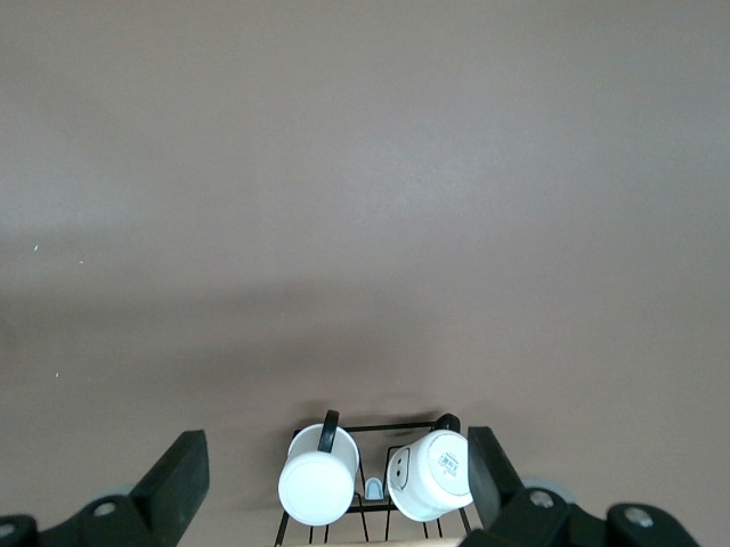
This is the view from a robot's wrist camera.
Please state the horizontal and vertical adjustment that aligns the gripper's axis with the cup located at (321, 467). left 0.040 metres, down 0.202 metres
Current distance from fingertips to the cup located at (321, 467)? 0.385 metres
